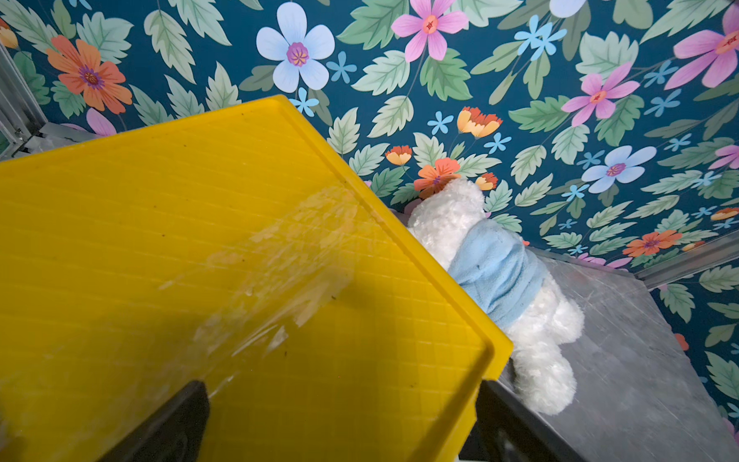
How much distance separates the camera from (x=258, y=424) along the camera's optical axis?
0.290 feet

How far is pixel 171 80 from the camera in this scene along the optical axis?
0.330m

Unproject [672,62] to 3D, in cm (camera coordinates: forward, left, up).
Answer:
(34.9, -34.0, 17.7)

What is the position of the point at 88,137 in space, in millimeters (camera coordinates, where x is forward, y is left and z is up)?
(354, 388, 121)

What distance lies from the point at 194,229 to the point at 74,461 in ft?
0.246

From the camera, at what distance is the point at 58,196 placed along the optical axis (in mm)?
99

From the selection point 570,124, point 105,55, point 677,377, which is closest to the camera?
point 105,55

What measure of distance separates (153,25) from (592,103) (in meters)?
0.528

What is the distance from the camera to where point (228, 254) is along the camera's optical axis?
4.45 inches

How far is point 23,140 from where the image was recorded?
32.0 cm

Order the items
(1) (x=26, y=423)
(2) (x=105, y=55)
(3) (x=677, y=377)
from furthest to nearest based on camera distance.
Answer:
(3) (x=677, y=377)
(2) (x=105, y=55)
(1) (x=26, y=423)

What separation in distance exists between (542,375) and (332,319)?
14.69 inches

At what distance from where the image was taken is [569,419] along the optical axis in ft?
1.349

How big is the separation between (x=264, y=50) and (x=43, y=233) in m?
0.293

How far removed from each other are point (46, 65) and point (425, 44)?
0.455 meters

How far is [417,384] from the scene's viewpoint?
0.379 feet

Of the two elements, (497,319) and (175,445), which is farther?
(497,319)

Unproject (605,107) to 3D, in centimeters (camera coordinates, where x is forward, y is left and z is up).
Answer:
(38.7, -30.1, 14.8)

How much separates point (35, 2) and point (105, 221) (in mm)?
369

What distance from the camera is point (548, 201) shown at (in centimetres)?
51.6

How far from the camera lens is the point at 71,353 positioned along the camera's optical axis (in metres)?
0.079

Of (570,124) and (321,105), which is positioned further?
(570,124)

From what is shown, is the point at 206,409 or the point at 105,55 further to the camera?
the point at 105,55
